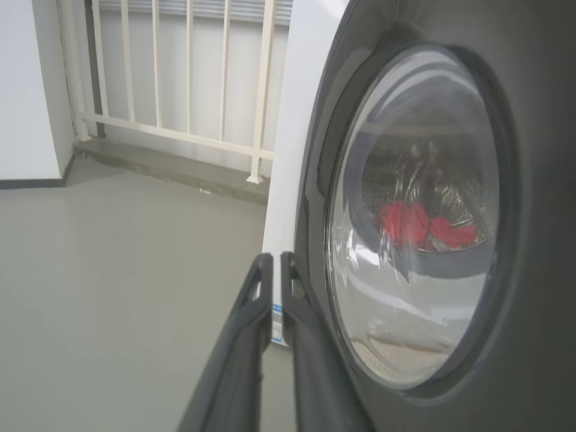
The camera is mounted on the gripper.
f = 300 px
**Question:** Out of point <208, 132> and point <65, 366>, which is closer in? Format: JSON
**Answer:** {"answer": "point <65, 366>"}

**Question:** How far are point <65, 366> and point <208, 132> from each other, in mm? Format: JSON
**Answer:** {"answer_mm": 999}

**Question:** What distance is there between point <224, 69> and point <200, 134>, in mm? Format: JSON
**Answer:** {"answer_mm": 312}

